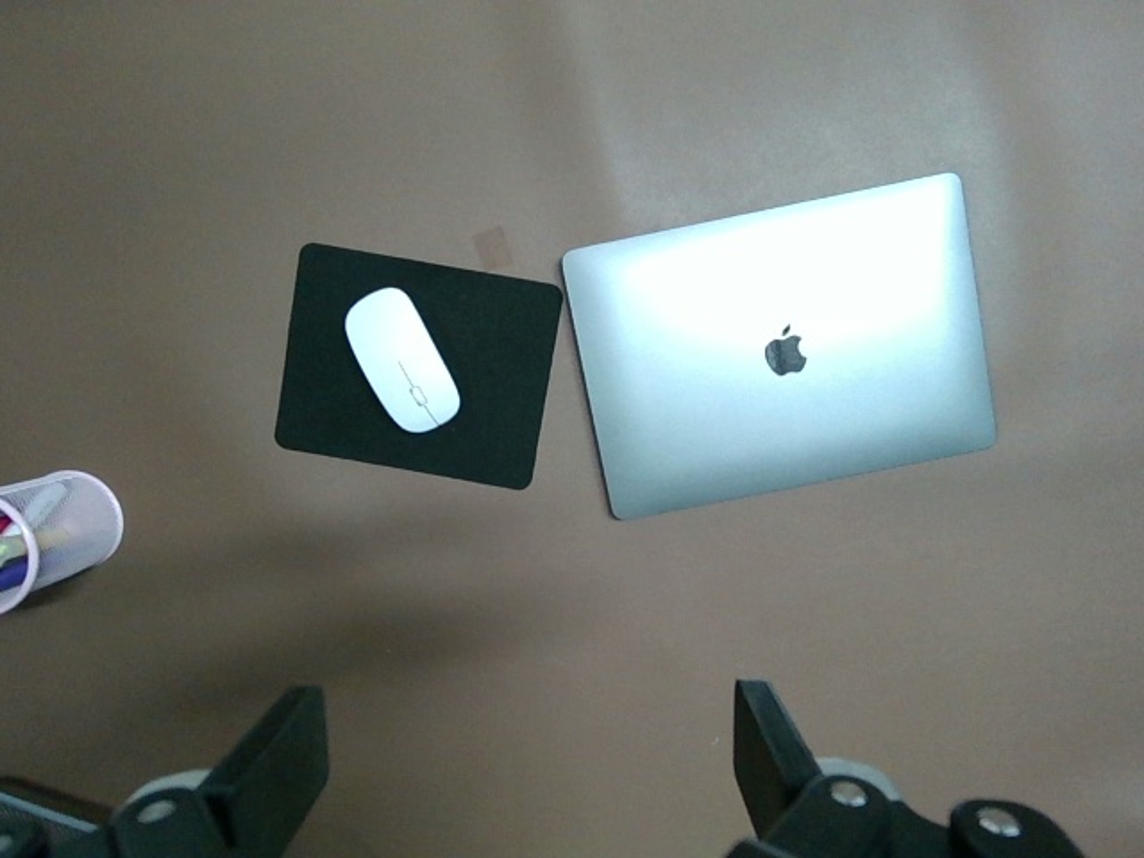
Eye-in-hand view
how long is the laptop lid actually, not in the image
0.300 m
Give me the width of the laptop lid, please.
0.208 m
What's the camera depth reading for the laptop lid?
0.525 m
